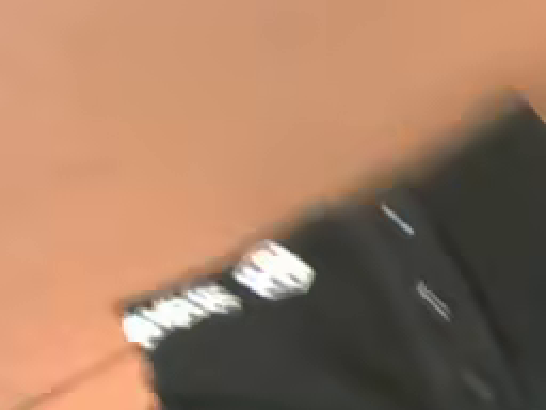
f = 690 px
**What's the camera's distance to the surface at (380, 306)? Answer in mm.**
approx. 289 mm

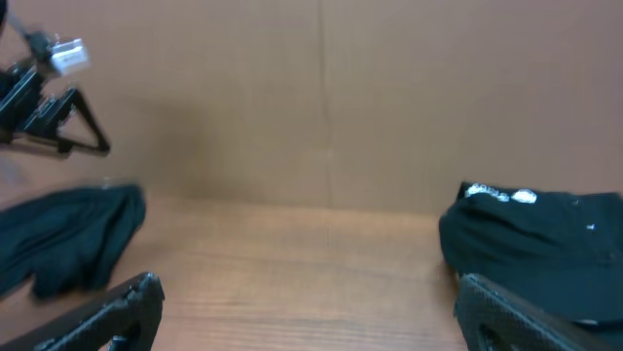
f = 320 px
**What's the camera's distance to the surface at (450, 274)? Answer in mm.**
approx. 488 mm

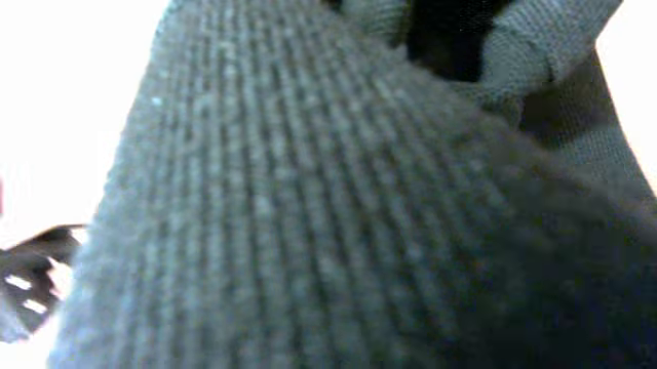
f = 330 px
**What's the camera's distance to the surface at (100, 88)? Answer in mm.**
approx. 508 mm

